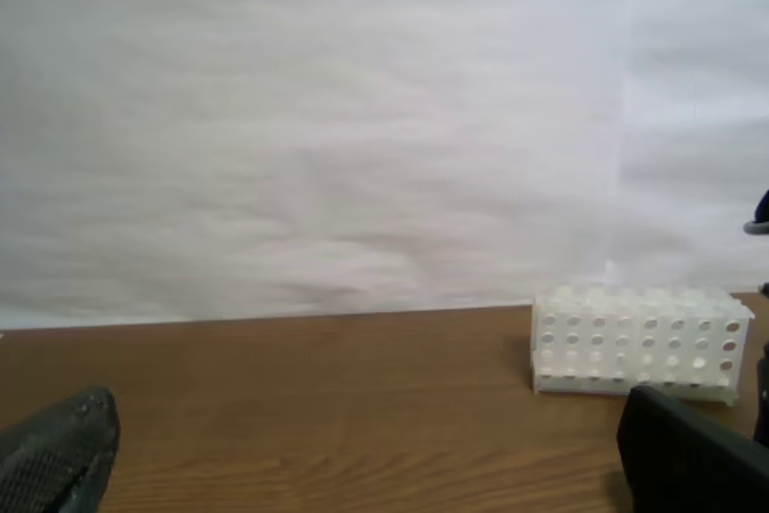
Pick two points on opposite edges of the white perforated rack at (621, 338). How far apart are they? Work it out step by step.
Physical size ≈ 19.2 cm
Opposite edges: (532, 333), (743, 348)
Apparent size = √((743 - 532)² + (348 - 333)²) = 212 px
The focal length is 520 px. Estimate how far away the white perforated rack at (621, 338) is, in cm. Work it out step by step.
Distance = focal length · physical size / apparent size = 520 · 19.2 / 212 = 47.1 cm
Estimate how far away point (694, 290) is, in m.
0.503
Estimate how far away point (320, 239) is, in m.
0.667
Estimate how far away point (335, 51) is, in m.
0.597
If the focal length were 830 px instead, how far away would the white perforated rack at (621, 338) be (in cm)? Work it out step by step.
Distance = focal length · physical size / apparent size = 830 · 19.2 / 212 = 75.2 cm
